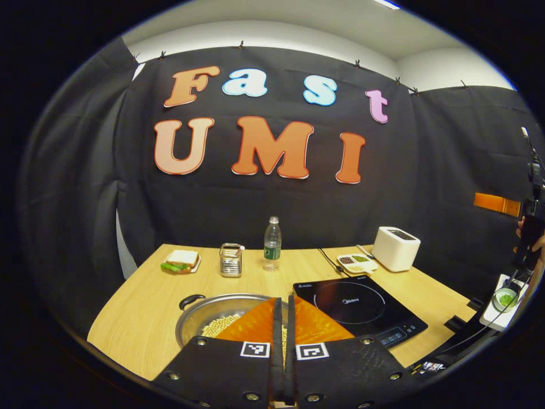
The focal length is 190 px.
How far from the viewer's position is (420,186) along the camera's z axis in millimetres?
766

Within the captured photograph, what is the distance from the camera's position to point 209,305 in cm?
33.9

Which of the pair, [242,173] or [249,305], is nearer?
[249,305]

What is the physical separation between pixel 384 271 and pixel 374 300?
0.892 feet

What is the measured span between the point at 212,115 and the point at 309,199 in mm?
673

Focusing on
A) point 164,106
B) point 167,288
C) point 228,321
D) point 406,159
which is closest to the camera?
point 228,321

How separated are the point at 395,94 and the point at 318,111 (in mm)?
603

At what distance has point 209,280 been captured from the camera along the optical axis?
0.546 meters

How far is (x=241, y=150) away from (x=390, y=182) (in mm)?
809

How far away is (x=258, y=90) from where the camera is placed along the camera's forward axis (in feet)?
2.386

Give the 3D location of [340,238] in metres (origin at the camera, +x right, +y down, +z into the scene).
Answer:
(0.389, 0.224, 0.969)

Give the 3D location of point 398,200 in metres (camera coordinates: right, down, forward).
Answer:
(0.728, -0.027, 0.869)

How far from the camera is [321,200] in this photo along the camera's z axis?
0.894 metres

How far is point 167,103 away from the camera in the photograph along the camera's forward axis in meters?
0.672

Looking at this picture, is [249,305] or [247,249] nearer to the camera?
[249,305]

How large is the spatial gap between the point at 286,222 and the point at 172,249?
1.911 feet

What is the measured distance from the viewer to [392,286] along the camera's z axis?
19.03 inches

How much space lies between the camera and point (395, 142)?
2.551 feet

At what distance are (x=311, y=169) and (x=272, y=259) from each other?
50.6 cm

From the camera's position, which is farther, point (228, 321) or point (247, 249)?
point (247, 249)

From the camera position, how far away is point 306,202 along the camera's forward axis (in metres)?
0.892

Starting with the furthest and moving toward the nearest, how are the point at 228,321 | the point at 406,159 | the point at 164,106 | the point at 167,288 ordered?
the point at 406,159 → the point at 164,106 → the point at 167,288 → the point at 228,321

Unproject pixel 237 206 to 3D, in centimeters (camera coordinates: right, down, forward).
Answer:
(-17.4, 1.1, 87.8)
